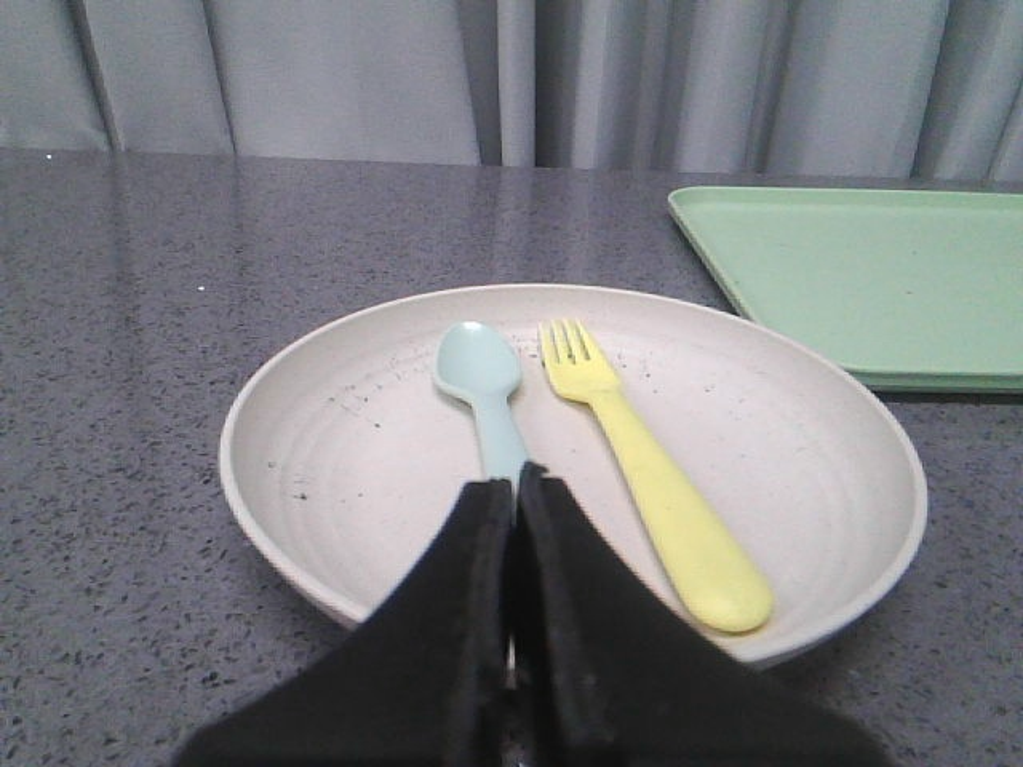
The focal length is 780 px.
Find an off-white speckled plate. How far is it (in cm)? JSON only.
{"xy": [354, 433], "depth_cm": 26.5}
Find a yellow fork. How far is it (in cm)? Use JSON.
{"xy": [640, 464], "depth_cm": 24.3}
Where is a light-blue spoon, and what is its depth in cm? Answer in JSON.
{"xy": [481, 376], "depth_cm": 29.0}
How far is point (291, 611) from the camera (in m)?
0.200
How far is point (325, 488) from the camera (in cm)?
23.7
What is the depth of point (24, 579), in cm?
20.7
